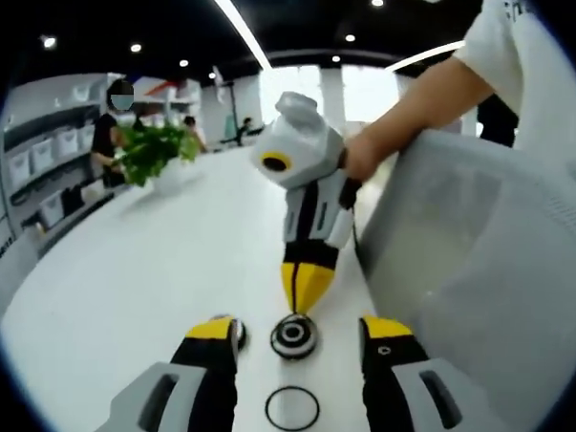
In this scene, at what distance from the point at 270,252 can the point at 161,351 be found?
0.211m

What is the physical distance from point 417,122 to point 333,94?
17.172ft

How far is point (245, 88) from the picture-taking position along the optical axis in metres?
4.427

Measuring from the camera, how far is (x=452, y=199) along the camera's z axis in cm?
15.5

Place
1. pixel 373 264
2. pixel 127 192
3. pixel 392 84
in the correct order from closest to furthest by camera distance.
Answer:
pixel 373 264 → pixel 127 192 → pixel 392 84

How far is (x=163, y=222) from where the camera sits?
460 mm

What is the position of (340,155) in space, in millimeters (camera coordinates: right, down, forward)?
(51, -59, 186)

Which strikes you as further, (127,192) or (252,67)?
(252,67)

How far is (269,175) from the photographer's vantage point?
7.75 inches

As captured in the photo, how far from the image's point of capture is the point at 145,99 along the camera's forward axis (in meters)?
2.056

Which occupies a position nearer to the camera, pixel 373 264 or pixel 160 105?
pixel 373 264

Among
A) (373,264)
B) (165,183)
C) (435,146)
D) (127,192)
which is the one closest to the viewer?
(435,146)

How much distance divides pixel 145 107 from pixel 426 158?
139.65 inches

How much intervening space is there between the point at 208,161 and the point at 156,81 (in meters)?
3.288

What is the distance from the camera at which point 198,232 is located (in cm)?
38.7

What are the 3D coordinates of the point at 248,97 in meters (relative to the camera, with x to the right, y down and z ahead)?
(-1.019, -3.047, 4.530)

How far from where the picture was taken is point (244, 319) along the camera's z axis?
19.8 cm

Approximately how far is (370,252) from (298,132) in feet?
0.664

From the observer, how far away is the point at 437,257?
159mm

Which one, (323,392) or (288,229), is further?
(288,229)

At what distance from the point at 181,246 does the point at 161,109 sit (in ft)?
11.900

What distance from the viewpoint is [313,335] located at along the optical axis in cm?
15.6

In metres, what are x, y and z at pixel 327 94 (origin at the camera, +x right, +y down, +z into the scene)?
(0.964, -3.097, 4.404)
